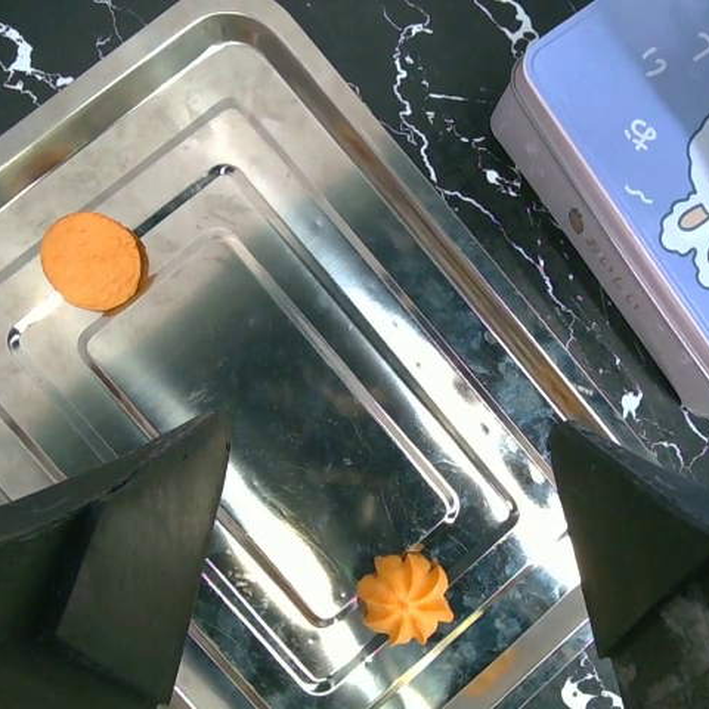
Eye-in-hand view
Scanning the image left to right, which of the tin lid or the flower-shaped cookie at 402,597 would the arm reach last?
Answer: The tin lid
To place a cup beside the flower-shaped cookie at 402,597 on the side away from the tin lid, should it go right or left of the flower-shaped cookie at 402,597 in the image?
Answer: Left
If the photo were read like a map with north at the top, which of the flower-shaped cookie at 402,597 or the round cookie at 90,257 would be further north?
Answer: The round cookie
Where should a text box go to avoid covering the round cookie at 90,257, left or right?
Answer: Right
